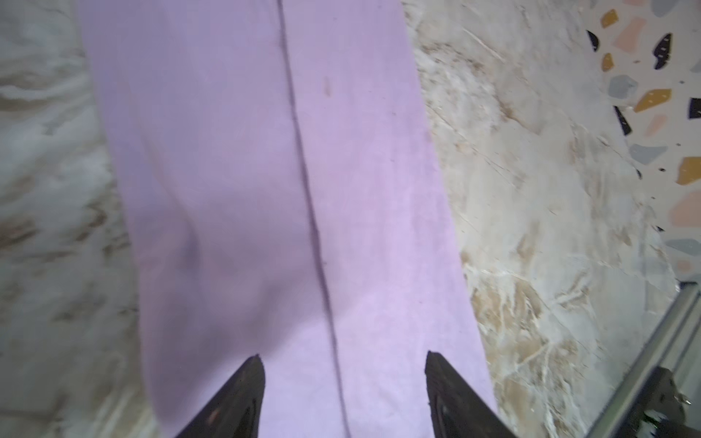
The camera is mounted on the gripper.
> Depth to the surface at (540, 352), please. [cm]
Around 24.4 cm.
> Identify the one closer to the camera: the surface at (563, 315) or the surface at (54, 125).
The surface at (54, 125).
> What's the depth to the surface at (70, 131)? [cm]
Around 12.8 cm.
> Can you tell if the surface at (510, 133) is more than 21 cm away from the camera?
Yep.
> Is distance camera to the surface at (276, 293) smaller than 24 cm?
Yep.
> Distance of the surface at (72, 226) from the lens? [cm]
Around 12.3 cm.
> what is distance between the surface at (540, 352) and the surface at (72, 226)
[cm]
Around 37.1 cm.
